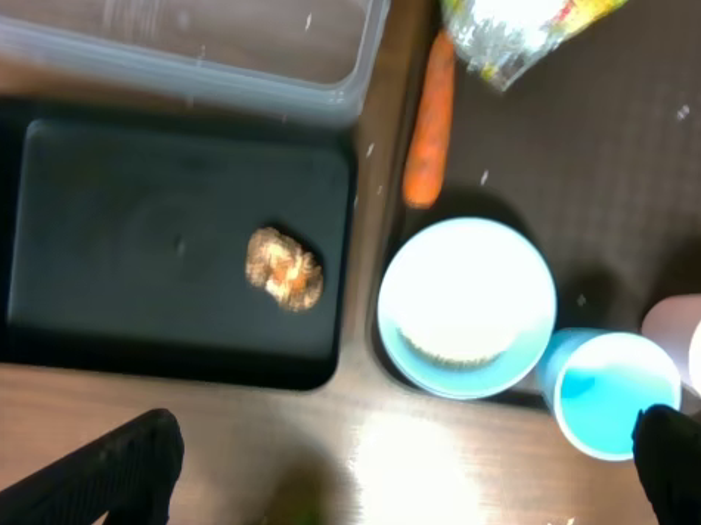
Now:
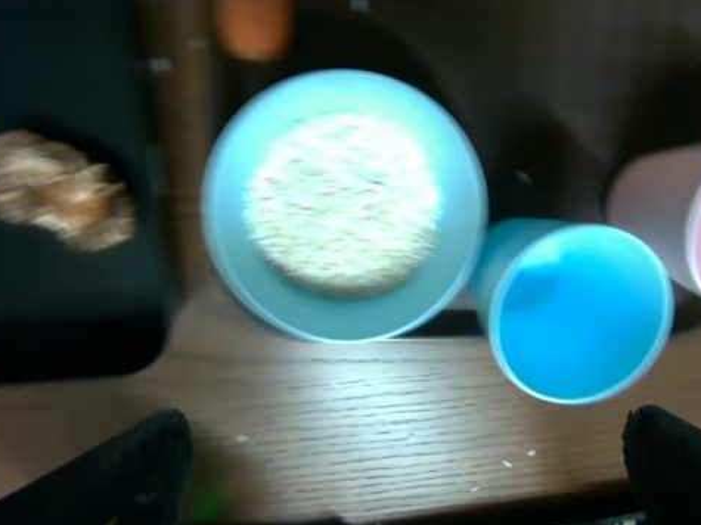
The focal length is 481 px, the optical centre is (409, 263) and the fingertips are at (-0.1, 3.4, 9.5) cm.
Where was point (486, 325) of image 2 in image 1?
[549, 394]
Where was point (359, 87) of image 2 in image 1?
[486, 231]
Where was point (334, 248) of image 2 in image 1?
[447, 333]
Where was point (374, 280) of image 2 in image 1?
[469, 359]
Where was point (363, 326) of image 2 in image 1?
[459, 388]
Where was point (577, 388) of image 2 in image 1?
[614, 450]
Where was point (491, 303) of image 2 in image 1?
[556, 380]
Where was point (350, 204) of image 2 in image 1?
[463, 305]
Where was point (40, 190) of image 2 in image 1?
[275, 267]
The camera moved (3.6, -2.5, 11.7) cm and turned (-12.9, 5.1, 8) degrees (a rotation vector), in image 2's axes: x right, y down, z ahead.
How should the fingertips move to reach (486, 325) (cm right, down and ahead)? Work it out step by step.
Match in image 1: (549, 394)
Lens distortion: small
Corrected for the turn = (549, 394) rotated by (12.9, -5.1, -8) degrees = (509, 265)
Shift in y = 265 - 325 = -60 px
Pixels from centre = 265 - 263 = 2 px
Depth = (focal length · move down - pixels from centre · move ahead) / shift = (481 · (-2.5) - 2 · 11.7) / (-60) = (-1202.5 - 23.4) / (-60) = -1225.9 / (-60) = 20.4 cm
Right of the camera = (x - centre x) · depth / focal length = (486 - 409) · 20.4 / 481 = 3.3 cm
Down from the camera = (y - centre y) · depth / focal length = (325 - 263) · 20.4 / 481 = 2.6 cm
From the fingertips = (right, down, depth) - fingertips = (3.3, 2.6, 20.4) - (-0.1, 3.4, 9.5) = (3.4, -0.8, 10.9) cm
If I closed now, would that point be between the fingertips? no
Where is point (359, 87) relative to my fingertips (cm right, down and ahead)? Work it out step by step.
Match in image 1: (486, 231)
Lens distortion: small
Corrected for the turn = (486, 231) rotated by (12.9, -5.1, -8) degrees = (432, 112)
Shift in x = 432 - 359 = 73 px
Pixels from centre = 432 - 409 = 23 px
Depth = (focal length · move right - pixels from centre · move ahead) / shift = (481 · 3.6 - 23 · 11.7) / 73 = (1731.6 - 269.1) / 73 = 1462.5 / 73 = 20.0 cm
Right of the camera = (x - centre x) · depth / focal length = (359 - 409) · 20.0 / 481 = -2.1 cm
Down from the camera = (y - centre y) · depth / focal length = (87 - 263) · 20.0 / 481 = -7.3 cm
From the fingertips = (right, down, depth) - fingertips = (-2.1, -7.3, 20.0) - (-0.1, 3.4, 9.5) = (-2.0, -10.7, 10.5) cm
If I closed now, would that point be between the fingertips? no
